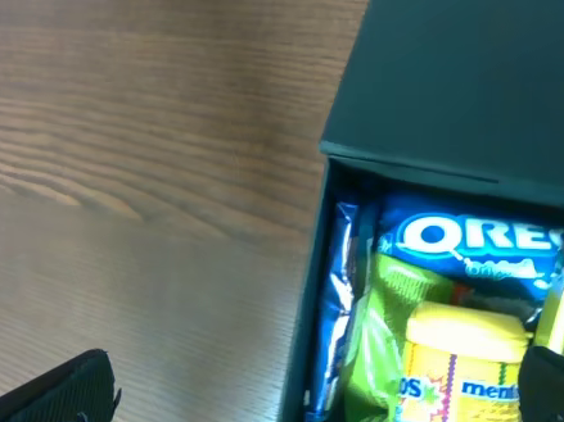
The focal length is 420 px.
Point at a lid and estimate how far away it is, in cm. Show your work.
Position in the image: (481, 334)
Endpoints: (409, 322), (526, 342)
Apparent size = √((526 - 409)² + (342 - 322)²) = 119 px
Physical size ≈ 5.2 cm
Depth = focal length × physical size / apparent size = 420 × 5.2 / 119 = 18.4 cm
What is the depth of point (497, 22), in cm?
21.1
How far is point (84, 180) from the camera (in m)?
0.34
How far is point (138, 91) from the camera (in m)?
0.32
